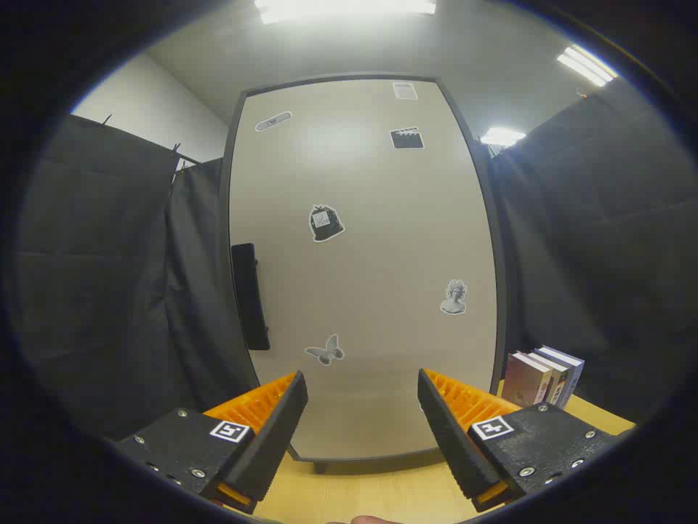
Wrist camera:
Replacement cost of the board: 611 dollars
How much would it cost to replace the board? 611 dollars
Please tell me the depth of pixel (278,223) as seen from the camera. 28.2 centimeters, roughly.
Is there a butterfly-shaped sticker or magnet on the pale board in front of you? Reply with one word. Yes
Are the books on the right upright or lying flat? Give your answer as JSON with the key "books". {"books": "upright"}
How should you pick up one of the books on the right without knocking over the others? Grip its spine and lift gently.
